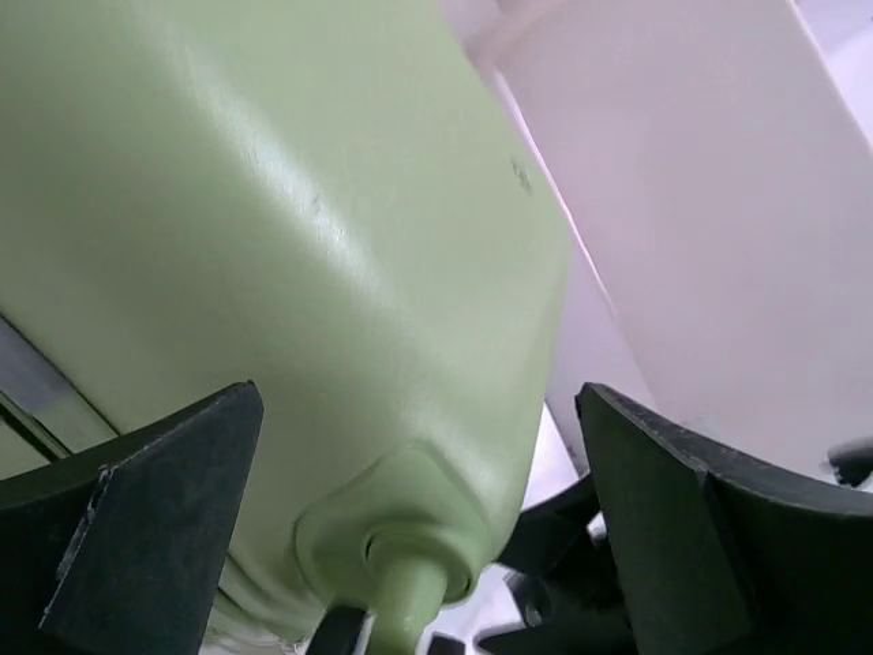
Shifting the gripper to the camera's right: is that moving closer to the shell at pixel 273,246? no
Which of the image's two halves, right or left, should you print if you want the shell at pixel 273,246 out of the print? right
